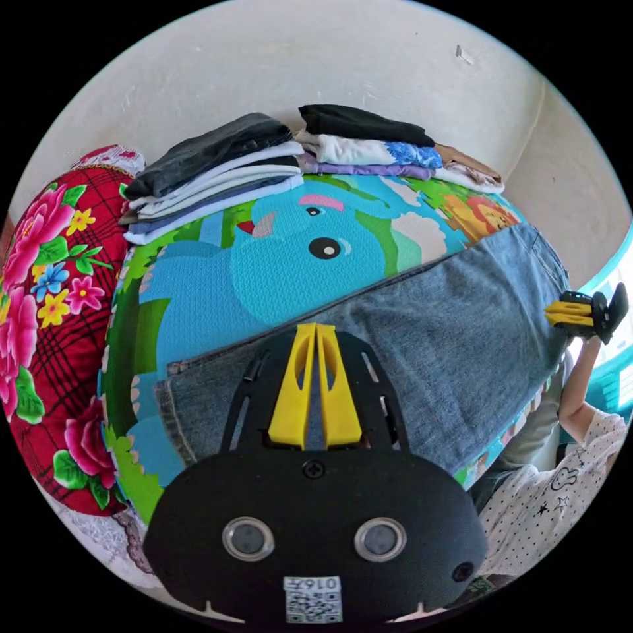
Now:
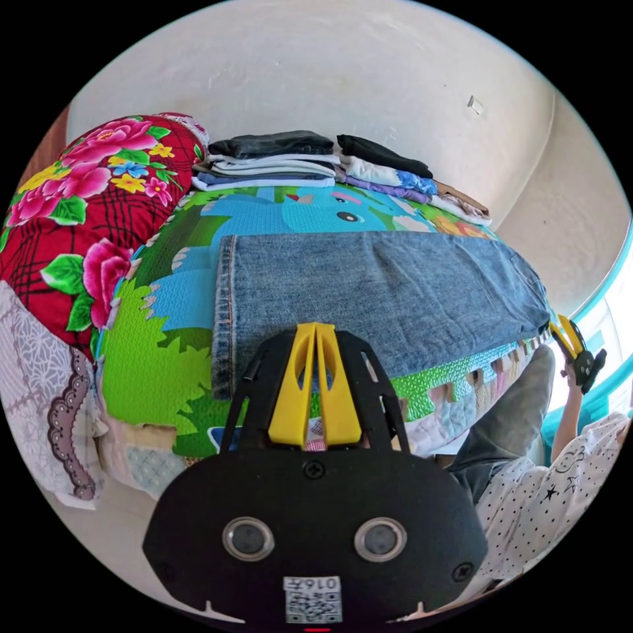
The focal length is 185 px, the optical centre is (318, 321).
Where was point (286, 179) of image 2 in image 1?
[235, 194]
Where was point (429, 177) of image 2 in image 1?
[429, 145]
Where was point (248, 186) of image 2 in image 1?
[190, 222]
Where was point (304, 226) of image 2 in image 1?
[262, 295]
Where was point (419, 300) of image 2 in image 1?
[426, 410]
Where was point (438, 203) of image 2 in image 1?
[444, 175]
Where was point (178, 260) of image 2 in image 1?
[135, 399]
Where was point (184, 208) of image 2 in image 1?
[124, 289]
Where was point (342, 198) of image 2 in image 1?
[316, 205]
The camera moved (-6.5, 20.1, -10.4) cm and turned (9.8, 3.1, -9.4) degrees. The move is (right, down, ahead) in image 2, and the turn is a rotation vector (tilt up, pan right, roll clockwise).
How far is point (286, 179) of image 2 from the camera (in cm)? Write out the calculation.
Match in image 1: (235, 194)
Lens distortion: too large to triangulate
Estimated depth ≈ 49.6 cm
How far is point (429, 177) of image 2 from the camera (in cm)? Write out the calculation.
Match in image 1: (429, 145)
Lens distortion: too large to triangulate
Estimated depth ≈ 58.8 cm
